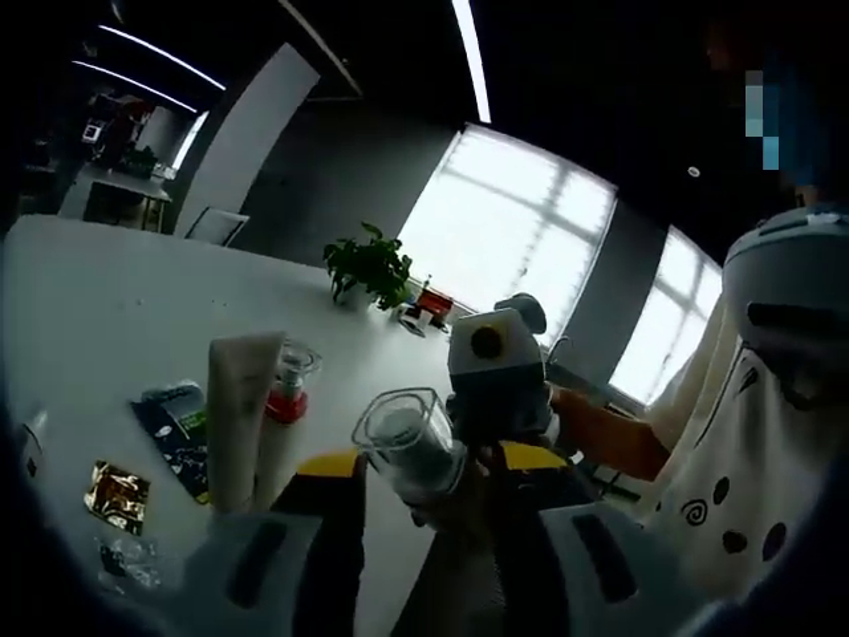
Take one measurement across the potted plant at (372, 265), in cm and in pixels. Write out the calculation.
Real size ≈ 34.9 cm
Edges: (324, 260), (408, 270)
Size in the image = √((408 − 324)² + (270 − 260)²) = 85 px
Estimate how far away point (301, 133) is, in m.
2.736
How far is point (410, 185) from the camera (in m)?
2.535
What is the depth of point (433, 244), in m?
2.583
